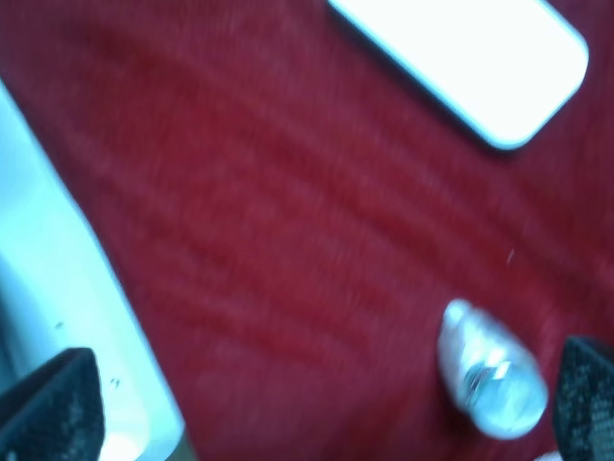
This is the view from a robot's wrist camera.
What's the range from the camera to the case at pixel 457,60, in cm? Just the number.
31.5
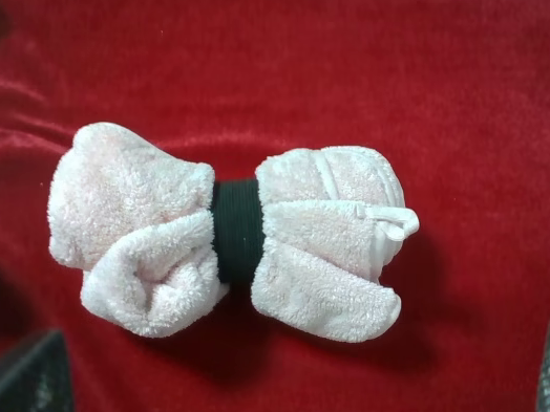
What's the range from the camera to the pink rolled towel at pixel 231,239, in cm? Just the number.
32.2
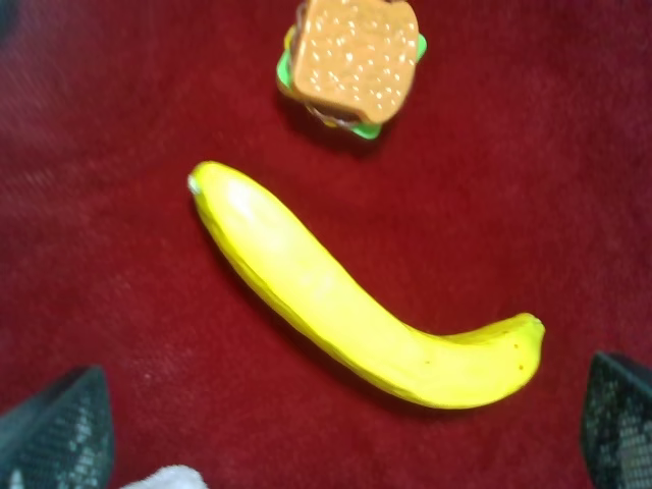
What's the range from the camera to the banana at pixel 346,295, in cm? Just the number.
25.8
